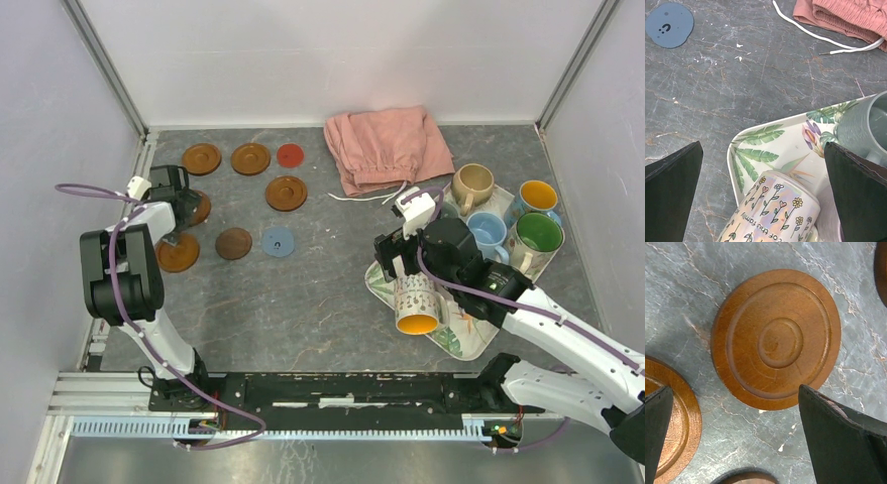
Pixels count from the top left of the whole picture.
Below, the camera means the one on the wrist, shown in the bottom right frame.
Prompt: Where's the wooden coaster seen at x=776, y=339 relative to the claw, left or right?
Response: right

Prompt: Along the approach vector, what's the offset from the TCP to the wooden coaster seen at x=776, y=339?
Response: around 43 mm

